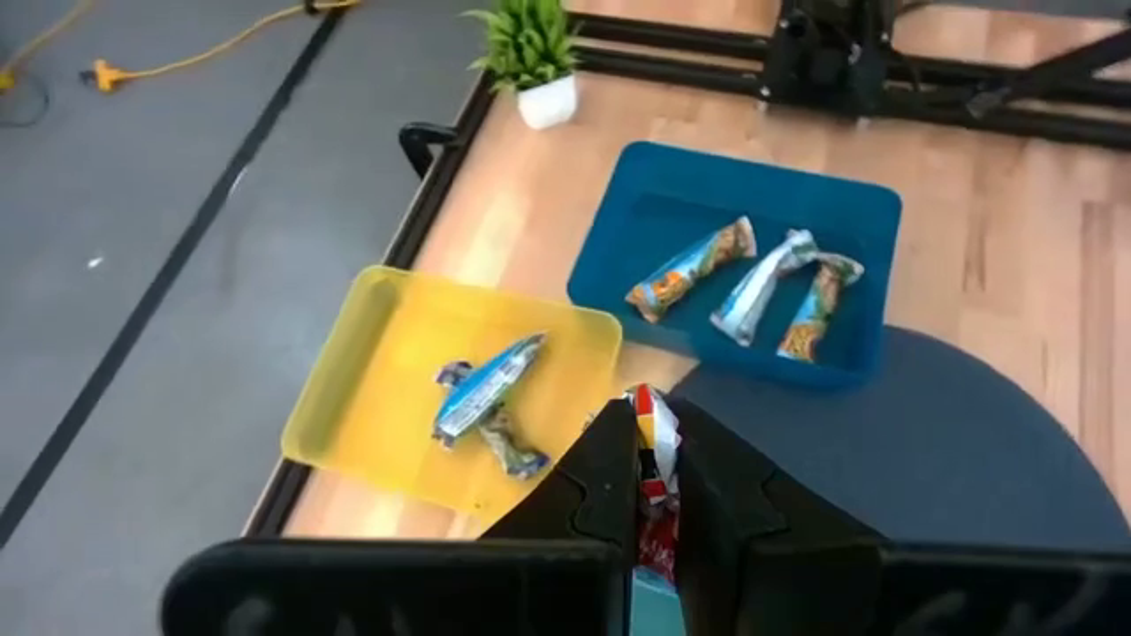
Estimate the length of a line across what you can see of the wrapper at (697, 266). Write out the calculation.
Physical span ≈ 13.3 cm
Endpoints: (638, 307), (752, 230)
Apparent span = √((752 - 638)² + (307 - 230)²) = 138 px
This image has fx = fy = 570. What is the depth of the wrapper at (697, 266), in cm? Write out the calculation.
Depth = focal length × physical span / apparent span = 570 × 13.3 / 138 = 54.9 cm
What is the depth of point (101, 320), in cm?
172.1
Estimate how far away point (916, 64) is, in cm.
60.7
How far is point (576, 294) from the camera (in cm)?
51.5
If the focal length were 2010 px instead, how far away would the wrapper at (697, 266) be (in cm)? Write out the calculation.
Depth = focal length × physical span / apparent span = 2010 × 13.3 / 138 = 193.7 cm
